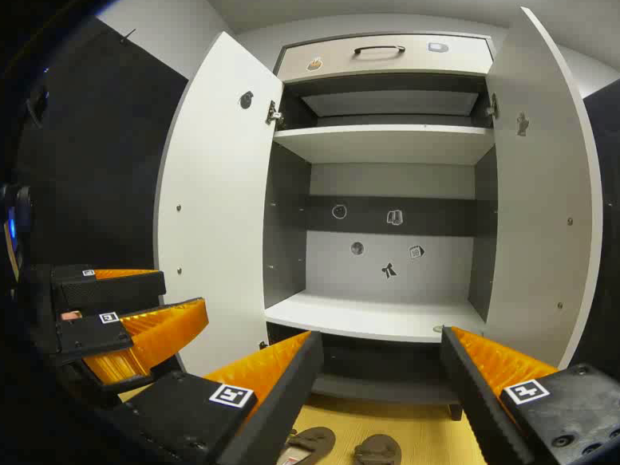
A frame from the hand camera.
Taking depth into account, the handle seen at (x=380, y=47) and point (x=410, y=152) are 32.1 cm apart.
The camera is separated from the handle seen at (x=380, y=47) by 41.1 cm.
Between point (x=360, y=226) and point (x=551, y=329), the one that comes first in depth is point (x=551, y=329).
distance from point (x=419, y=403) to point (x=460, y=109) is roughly 86.9 cm
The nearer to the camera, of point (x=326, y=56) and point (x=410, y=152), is point (x=326, y=56).
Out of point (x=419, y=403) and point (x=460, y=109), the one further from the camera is point (x=460, y=109).
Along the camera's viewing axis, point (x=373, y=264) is 72.3 cm out.
